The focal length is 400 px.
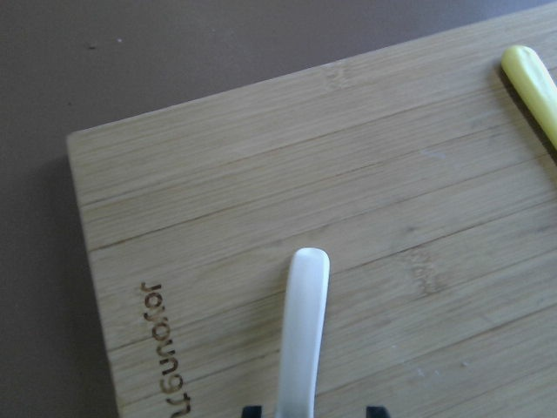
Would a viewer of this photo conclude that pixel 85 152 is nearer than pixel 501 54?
Yes

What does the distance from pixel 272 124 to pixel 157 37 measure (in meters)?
0.098

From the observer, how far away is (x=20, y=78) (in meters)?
0.228

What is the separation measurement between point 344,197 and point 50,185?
151 mm

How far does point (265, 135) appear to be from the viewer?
0.203m

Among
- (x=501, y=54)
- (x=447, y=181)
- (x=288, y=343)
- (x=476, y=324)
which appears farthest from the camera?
(x=501, y=54)

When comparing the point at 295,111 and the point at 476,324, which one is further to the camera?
the point at 295,111

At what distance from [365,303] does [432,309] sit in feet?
0.099

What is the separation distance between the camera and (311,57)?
0.784 ft

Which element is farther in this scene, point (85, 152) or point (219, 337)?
point (85, 152)

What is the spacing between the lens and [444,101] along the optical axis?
21.3cm

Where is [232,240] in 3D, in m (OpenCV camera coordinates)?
(-0.022, 0.015, 0.186)

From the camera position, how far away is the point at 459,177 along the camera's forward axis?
0.200 metres

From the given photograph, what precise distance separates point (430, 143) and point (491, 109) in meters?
0.040

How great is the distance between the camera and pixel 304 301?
0.530 feet

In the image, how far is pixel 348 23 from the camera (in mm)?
248

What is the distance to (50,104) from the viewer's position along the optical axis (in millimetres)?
223

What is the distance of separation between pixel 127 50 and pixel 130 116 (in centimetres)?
4.4

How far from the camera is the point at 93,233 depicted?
0.185 m

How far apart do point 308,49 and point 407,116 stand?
0.247 feet

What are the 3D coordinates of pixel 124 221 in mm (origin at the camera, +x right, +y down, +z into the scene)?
(-72, 6, 187)

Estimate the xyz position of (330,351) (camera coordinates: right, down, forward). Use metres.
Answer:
(0.022, 0.062, 0.173)

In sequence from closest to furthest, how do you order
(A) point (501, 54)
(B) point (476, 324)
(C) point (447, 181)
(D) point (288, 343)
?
(D) point (288, 343), (B) point (476, 324), (C) point (447, 181), (A) point (501, 54)
